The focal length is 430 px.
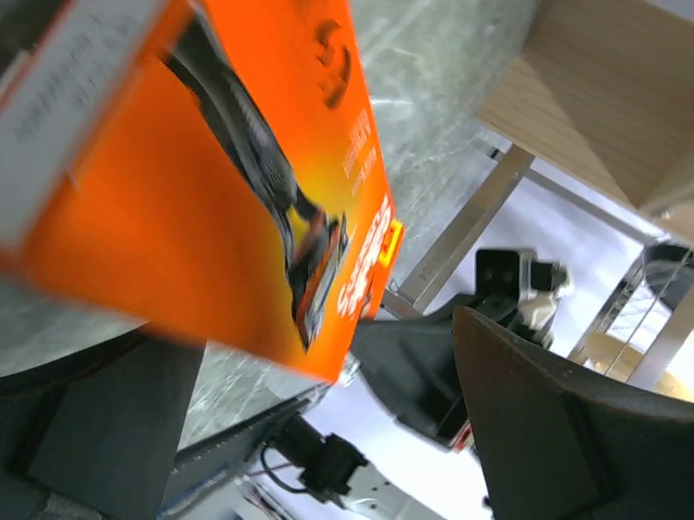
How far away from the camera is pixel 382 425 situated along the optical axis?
0.94 meters

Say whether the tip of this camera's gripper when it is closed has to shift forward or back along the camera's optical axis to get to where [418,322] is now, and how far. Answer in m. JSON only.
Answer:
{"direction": "forward", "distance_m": 0.104}

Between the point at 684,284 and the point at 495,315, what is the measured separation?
1.620 feet

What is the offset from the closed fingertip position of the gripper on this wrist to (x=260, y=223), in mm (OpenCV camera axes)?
(-16, -28, -39)

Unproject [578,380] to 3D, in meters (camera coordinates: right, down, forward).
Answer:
(0.045, 0.023, 0.082)

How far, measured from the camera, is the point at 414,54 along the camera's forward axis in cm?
24.6

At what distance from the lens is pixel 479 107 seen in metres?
0.49

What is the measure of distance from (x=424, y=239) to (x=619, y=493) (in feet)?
2.40

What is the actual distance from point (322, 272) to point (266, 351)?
1.54 inches

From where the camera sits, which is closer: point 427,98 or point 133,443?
point 133,443

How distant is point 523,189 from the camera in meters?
0.94

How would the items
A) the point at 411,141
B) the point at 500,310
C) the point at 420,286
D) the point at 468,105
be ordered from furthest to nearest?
the point at 420,286 > the point at 468,105 > the point at 411,141 > the point at 500,310

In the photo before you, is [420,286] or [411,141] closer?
[411,141]

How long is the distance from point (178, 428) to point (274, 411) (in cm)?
47.9

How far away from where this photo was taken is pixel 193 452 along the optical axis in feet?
1.24

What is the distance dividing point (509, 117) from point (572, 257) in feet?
1.76

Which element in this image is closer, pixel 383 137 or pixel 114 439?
pixel 114 439

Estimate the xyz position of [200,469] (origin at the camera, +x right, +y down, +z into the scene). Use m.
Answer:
(-0.147, 0.209, 0.424)

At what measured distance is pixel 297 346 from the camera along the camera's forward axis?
155 mm

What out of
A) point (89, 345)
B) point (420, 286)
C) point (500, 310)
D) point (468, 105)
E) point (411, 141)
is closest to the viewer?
point (89, 345)

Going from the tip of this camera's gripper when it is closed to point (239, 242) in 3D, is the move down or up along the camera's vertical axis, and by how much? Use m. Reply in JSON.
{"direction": "up", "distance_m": 0.023}

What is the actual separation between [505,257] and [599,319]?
0.47 metres

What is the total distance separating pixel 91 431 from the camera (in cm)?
8.1

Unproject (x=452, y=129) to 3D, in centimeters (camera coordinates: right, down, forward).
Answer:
(11.1, -13.9, 44.0)

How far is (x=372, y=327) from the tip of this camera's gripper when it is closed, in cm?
8.5

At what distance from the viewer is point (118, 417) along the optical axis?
3.58 inches

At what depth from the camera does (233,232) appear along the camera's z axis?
101mm
